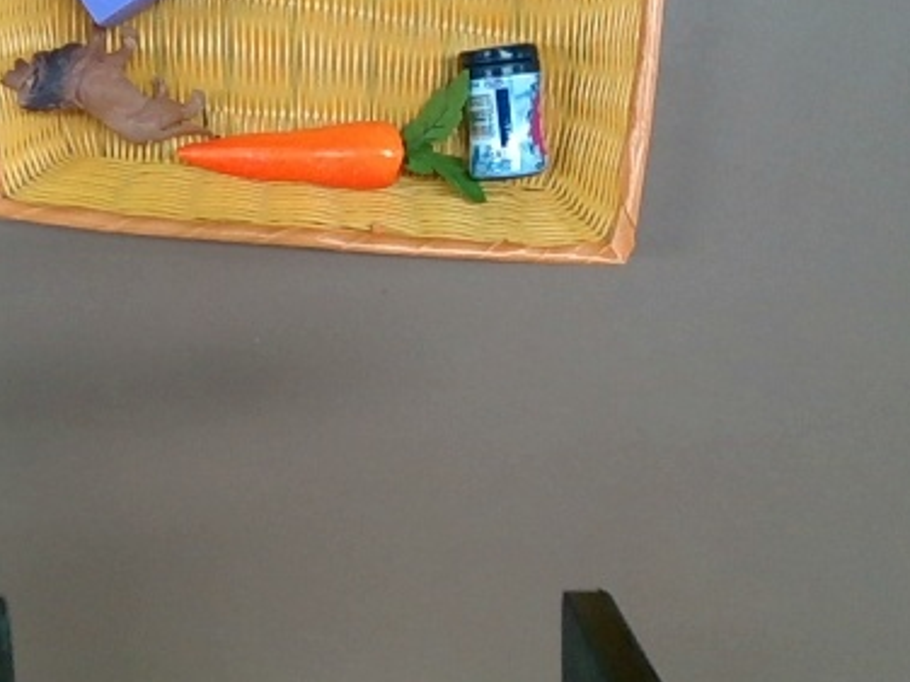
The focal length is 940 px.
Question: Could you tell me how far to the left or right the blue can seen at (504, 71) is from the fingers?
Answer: Right: 0.106 metres.

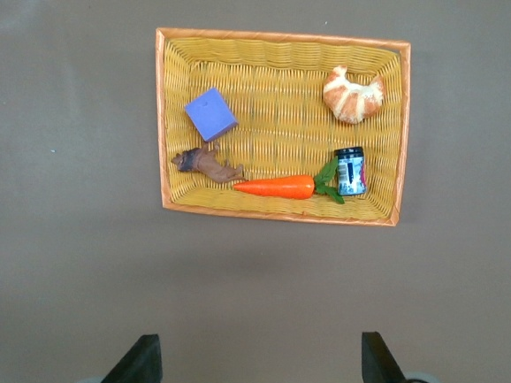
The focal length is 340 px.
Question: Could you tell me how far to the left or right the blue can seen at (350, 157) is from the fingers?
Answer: Right: 0.123 metres.

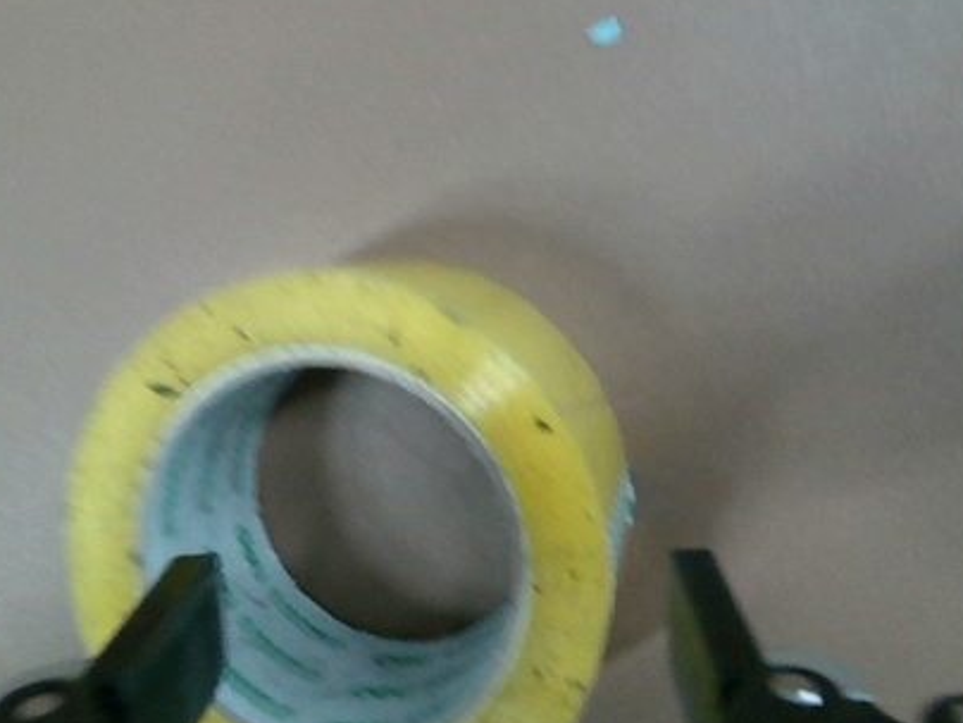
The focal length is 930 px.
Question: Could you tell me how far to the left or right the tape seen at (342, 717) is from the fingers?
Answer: Left: 0.023 metres.

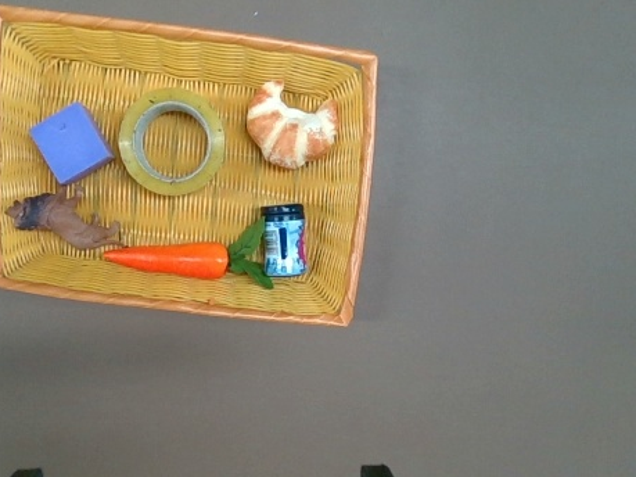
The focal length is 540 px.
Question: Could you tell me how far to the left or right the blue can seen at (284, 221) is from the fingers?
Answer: Right: 0.063 metres.

